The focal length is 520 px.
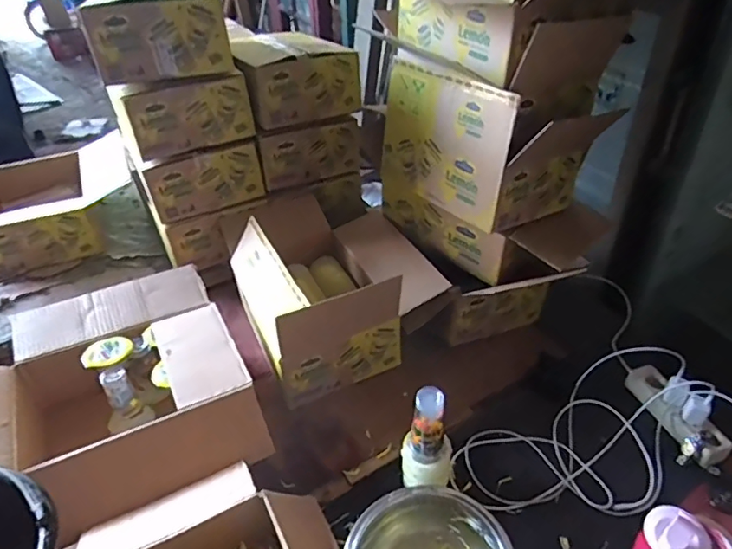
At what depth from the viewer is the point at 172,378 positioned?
89.0cm

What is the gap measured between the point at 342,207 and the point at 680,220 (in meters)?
0.773

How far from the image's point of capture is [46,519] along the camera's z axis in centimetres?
60.3

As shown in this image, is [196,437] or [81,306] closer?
[196,437]

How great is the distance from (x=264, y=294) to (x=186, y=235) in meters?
0.306

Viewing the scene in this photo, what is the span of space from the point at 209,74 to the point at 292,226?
0.365 metres

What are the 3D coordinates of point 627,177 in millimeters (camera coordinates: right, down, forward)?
(549, -203, 1067)

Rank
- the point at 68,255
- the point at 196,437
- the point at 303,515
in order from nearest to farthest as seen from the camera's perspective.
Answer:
the point at 303,515 → the point at 196,437 → the point at 68,255

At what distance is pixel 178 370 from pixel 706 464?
0.903 meters

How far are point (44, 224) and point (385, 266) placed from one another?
2.576 feet

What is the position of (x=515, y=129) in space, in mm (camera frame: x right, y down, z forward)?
(247, -238, 847)

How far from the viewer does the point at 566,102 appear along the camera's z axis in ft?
2.966

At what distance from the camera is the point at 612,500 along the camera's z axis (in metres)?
0.806

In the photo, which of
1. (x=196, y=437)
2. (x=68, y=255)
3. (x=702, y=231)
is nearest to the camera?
(x=196, y=437)

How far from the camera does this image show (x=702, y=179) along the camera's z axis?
39.77 inches

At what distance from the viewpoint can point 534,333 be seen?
3.592 ft

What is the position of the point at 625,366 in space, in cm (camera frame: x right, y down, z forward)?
(52.2, 18.5, 102.1)

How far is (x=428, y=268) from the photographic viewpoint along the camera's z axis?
1.042 meters

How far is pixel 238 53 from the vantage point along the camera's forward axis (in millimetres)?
1187

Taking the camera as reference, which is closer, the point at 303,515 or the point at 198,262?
the point at 303,515

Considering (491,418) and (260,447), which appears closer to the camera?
(260,447)

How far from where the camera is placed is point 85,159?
1449mm

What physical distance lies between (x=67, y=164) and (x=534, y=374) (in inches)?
51.70
